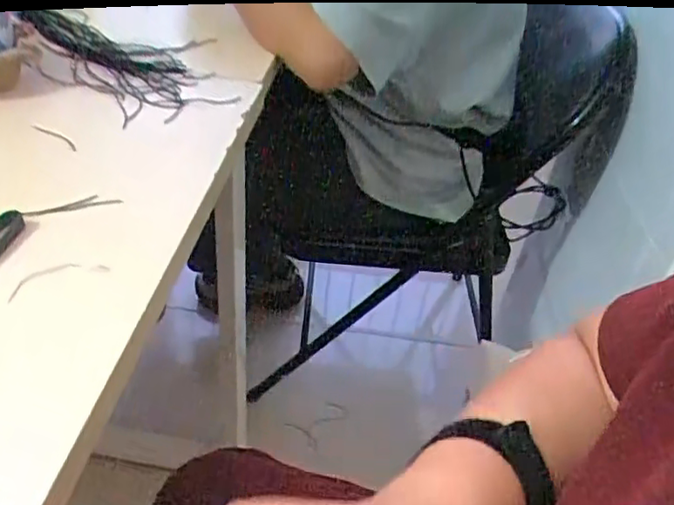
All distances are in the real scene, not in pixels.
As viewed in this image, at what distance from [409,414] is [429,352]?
0.223 meters

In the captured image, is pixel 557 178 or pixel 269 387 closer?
pixel 557 178

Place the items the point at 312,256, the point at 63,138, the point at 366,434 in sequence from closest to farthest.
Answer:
the point at 63,138 < the point at 312,256 < the point at 366,434

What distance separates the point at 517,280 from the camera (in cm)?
104.0

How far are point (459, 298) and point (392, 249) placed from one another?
0.582m

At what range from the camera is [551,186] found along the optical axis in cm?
106.9

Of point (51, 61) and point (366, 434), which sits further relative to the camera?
point (366, 434)

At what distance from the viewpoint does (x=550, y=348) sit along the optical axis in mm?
364

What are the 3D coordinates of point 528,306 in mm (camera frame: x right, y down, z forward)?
(327, 93, 1060)

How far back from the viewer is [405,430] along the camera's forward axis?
1.655 meters

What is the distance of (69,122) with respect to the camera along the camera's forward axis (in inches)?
21.90

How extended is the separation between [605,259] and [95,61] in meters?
0.873

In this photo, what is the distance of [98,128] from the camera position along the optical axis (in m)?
0.562

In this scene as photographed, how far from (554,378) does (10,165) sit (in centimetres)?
53.3

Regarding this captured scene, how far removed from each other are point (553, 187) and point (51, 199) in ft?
2.689

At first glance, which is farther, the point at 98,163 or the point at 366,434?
the point at 366,434

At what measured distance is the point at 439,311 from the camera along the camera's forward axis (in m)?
1.509

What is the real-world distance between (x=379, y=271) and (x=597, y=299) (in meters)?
0.389

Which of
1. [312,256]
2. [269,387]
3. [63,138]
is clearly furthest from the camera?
[269,387]

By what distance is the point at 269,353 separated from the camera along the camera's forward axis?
130.9 centimetres

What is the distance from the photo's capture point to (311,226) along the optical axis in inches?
36.75

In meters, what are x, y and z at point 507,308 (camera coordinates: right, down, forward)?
(0.289, 0.096, 1.054)

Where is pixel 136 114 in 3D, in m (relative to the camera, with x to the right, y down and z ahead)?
(-0.198, -0.136, 0.595)
